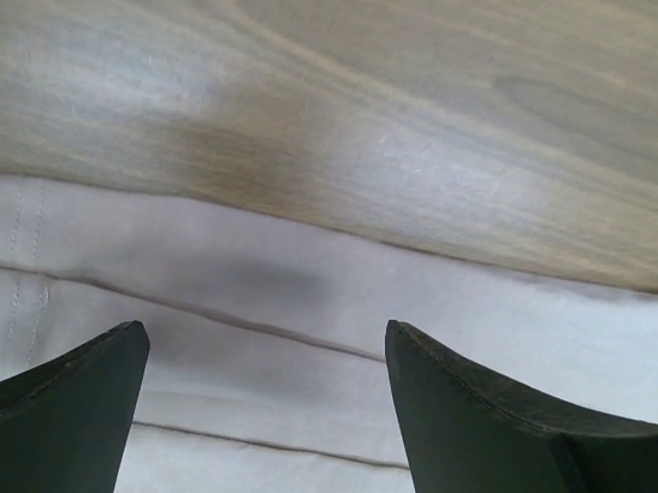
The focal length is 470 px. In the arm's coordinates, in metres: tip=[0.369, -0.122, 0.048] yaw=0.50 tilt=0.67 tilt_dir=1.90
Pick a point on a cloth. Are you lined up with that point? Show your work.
Cloth: pixel (265, 312)
Where the gripper would land if lowered straight down: (256, 301)
Error right in the image ≈ 0.003 m
Error up in the image ≈ -0.004 m
Image right, in the arm's axes = (cos(yaw), sin(yaw)) = (cos(0.50), sin(0.50)) = (0.878, 0.479)
Image up, in the arm's axes = (-sin(yaw), cos(yaw)) = (-0.479, 0.878)
Move = error right × image right + error up × image up = 0.003 × (0.878, 0.479) + (-0.004) × (-0.479, 0.878) = (0.005, -0.002) m
New position = tip + move = (0.369, -0.122) + (0.005, -0.002) = (0.374, -0.124) m
Distance to move = √(0.005² + (-0.002)²) = 0.005 m
Lined up (within 0.02 m)? 0.005 < 0.02, so yes
